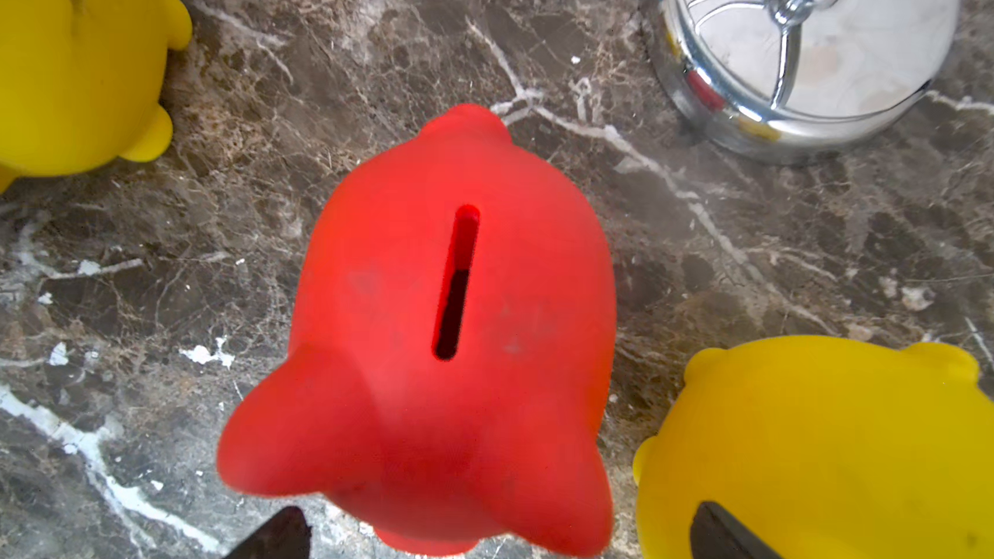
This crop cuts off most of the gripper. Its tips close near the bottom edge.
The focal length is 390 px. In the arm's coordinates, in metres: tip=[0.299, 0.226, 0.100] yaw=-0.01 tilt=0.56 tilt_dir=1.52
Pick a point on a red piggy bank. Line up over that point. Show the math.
Red piggy bank: pixel (428, 406)
Going straight down, the gripper lands at: (500, 529)
Error right in the image ≈ -0.015 m
Error up in the image ≈ 0.030 m
Image right, in the arm's axes = (cos(yaw), sin(yaw)) = (cos(-0.01), sin(-0.01)) = (1.000, -0.010)
Image up, in the arm's axes = (-sin(yaw), cos(yaw)) = (0.010, 1.000)
Move = error right × image right + error up × image up = -0.015 × (1.000, -0.010) + 0.030 × (0.010, 1.000) = (-0.015, 0.030) m
New position = tip + move = (0.299, 0.226) + (-0.015, 0.030) = (0.284, 0.256) m
Distance to move = √((-0.015)² + 0.030²) = 0.034 m
Lined up already (within 0.02 m)? 0.034 ≥ 0.02, so no
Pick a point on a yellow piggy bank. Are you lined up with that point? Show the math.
Yellow piggy bank: pixel (848, 499)
Going straight down, the gripper lands at: (500, 529)
Error right in the image ≈ 0.086 m
Error up in the image ≈ 0.008 m
Image right, in the arm's axes = (cos(yaw), sin(yaw)) = (cos(-0.01), sin(-0.01)) = (1.000, -0.010)
Image up, in the arm's axes = (-sin(yaw), cos(yaw)) = (0.010, 1.000)
Move = error right × image right + error up × image up = 0.086 × (1.000, -0.010) + 0.008 × (0.010, 1.000) = (0.086, 0.007) m
New position = tip + move = (0.299, 0.226) + (0.086, 0.007) = (0.385, 0.233) m
Distance to move = √(0.086² + 0.007²) = 0.086 m
Lined up (within 0.02 m)? 0.086 ≥ 0.02, so no
